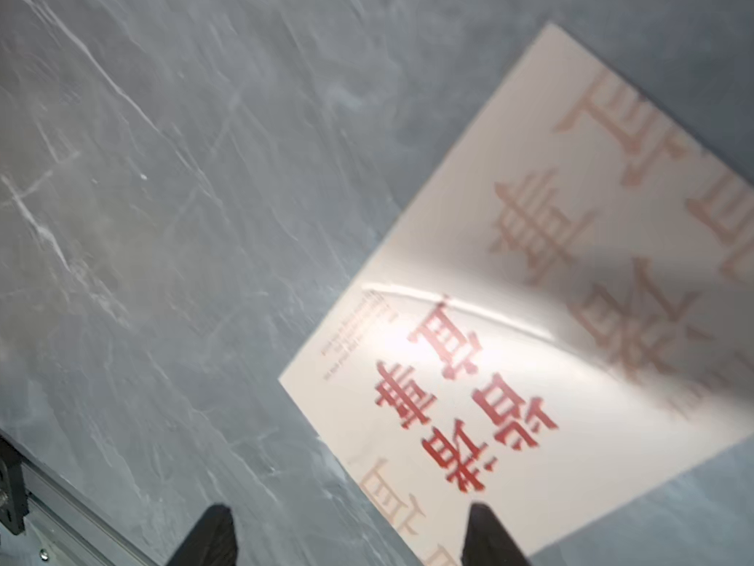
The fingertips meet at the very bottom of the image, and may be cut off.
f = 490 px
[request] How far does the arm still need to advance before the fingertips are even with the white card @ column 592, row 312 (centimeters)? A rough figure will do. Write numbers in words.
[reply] Four centimetres
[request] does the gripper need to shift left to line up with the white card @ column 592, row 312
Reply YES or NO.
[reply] NO
